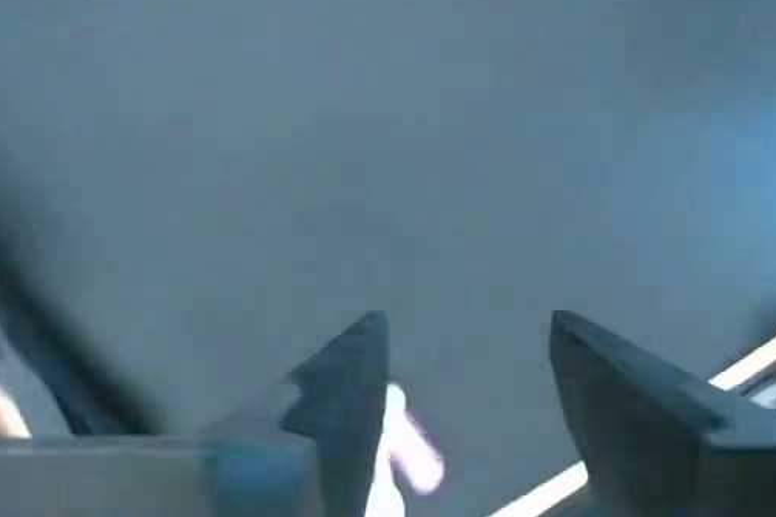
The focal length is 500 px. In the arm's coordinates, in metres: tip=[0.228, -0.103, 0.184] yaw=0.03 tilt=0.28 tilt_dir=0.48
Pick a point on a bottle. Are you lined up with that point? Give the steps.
Bottle: pixel (414, 446)
Where the gripper would land: (357, 210)
Gap right in the image ≈ 0.029 m
Gap up in the image ≈ -0.153 m
Image right, in the arm's axes = (cos(yaw), sin(yaw)) = (cos(0.03), sin(0.03)) = (1.000, 0.030)
Image up, in the arm's axes = (-sin(yaw), cos(yaw)) = (-0.030, 1.000)
Move = gap right · image right + gap up · image up = 0.029 · (1.000, 0.030) + (-0.153) · (-0.030, 1.000) = (0.034, -0.152) m
Target = tip + move = (0.228, -0.103) + (0.034, -0.152) = (0.262, -0.255) m
Length of the move = √(0.034² + (-0.152)²) = 0.156 m
Lined up (within 0.02 m)? 0.156 ≥ 0.02, so no
